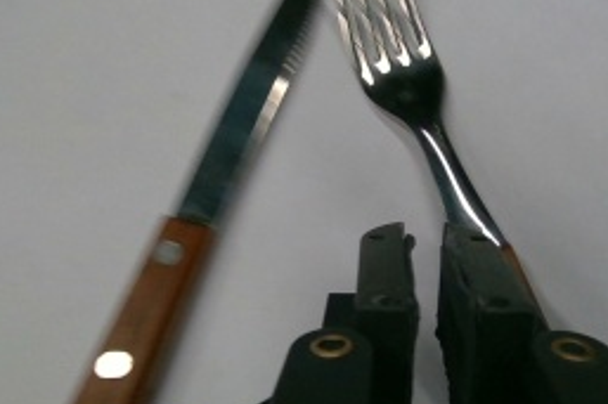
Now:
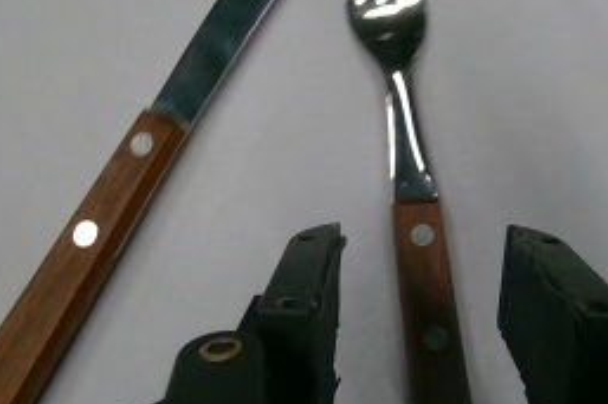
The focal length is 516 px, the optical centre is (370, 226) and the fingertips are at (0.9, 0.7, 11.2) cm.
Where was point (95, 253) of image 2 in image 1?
[133, 379]
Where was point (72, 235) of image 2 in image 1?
[96, 371]
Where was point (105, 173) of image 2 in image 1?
[131, 294]
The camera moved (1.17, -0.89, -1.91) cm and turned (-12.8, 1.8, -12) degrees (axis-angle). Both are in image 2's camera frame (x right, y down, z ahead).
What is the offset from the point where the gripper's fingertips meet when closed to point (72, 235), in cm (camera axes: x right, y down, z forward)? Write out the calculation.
Match in image 1: (96, 371)
Lens distortion: small
Corrected for the turn = (96, 371) rotated by (12.8, -1.8, 12) degrees = (70, 194)
Disparity in y = 194 - 235 = -41 px
Pixels from centre = 194 - 226 = -32 px
Depth = (focal length · move down - pixels from centre · move ahead) / disparity = (516 · (-0.89) - (-32) · (-1.91)) / (-41) = (-459.24 - 61.12) / (-41) = -520.36 / (-41) = 12.7 cm
Right of the camera = (x - centre x) · depth / focal length = (72 - 370) · 12.7 / 516 = -7.3 cm
Down from the camera = (y - centre y) · depth / focal length = (235 - 226) · 12.7 / 516 = 0.2 cm
From the fingertips = (right, down, depth) - fingertips = (-7.3, 0.2, 12.7) - (0.9, 0.7, 11.2) = (-8.2, -0.5, 1.5) cm
Is that point where the fingertips would close? no
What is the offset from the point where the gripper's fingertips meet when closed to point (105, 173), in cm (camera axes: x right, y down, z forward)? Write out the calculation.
Match in image 1: (131, 294)
Lens distortion: small
Corrected for the turn = (131, 294) rotated by (12.8, -1.8, 12) degrees = (112, 125)
Disparity in y = 125 - 173 = -48 px
Pixels from centre = 125 - 226 = -101 px
Depth = (focal length · move down - pixels from centre · move ahead) / disparity = (516 · (-0.89) - (-101) · (-1.91)) / (-48) = (-459.24 - 192.91) / (-48) = -652.15 / (-48) = 13.6 cm
Right of the camera = (x - centre x) · depth / focal length = (105 - 370) · 13.6 / 516 = -7.0 cm
Down from the camera = (y - centre y) · depth / focal length = (173 - 226) · 13.6 / 516 = -1.4 cm
From the fingertips = (right, down, depth) - fingertips = (-7.0, -1.4, 13.6) - (0.9, 0.7, 11.2) = (-7.9, -2.1, 2.4) cm
Is that point where the fingertips would close? no
